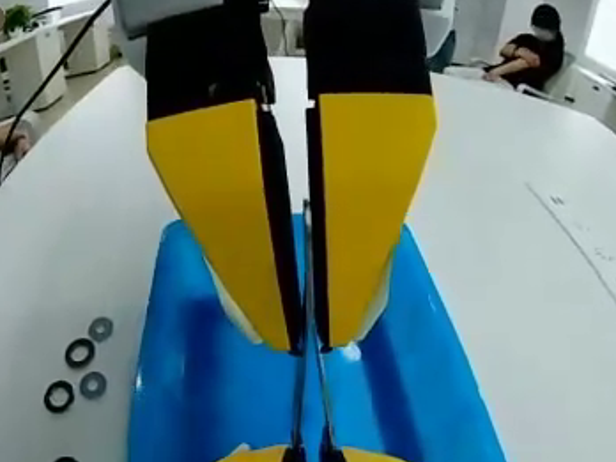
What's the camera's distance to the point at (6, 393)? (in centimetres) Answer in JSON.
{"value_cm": 14.1}
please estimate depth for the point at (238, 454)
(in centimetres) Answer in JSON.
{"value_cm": 8.8}
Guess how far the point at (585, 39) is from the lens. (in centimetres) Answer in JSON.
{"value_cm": 303.7}
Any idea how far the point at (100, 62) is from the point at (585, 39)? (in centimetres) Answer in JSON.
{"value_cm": 549.2}
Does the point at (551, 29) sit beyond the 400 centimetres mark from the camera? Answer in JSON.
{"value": false}
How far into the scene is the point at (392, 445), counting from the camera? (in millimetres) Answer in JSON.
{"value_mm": 145}
